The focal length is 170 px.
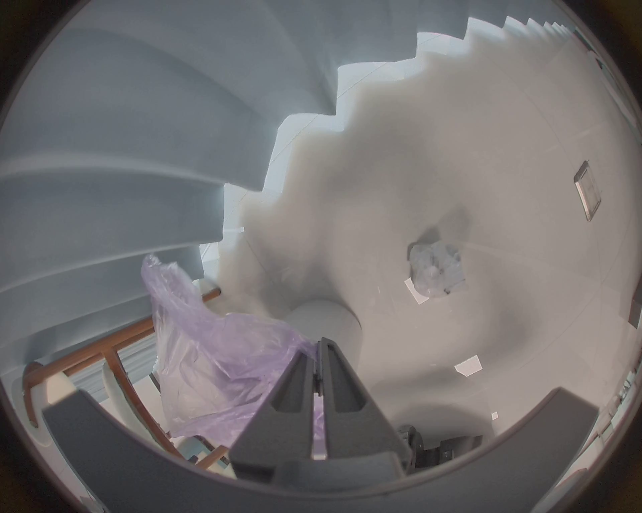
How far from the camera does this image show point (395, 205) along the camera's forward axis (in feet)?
0.96

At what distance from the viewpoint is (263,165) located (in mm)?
322

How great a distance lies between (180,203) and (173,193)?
2.5 cm

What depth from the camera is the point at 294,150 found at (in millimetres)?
345

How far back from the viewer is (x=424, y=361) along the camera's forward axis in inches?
12.57

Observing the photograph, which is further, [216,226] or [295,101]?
[216,226]

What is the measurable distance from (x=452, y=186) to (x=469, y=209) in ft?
0.17

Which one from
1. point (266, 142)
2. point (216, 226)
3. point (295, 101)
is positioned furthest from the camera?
point (216, 226)

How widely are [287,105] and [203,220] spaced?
30.9 cm

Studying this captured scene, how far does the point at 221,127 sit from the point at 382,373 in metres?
0.60

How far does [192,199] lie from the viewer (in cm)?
32.0

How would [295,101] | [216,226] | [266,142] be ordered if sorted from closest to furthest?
[295,101], [266,142], [216,226]

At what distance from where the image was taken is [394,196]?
29.1 cm

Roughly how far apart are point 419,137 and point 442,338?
403 millimetres

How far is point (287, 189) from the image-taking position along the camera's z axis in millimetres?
369

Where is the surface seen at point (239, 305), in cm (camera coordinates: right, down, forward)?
(-25.3, 15.0, 50.7)

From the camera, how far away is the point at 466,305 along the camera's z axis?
0.887 ft

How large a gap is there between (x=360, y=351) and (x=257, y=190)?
410mm

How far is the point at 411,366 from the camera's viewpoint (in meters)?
0.33

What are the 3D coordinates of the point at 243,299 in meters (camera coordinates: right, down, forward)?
(-0.229, 0.125, 0.491)

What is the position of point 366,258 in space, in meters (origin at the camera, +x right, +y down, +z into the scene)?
(0.094, 0.001, 0.332)
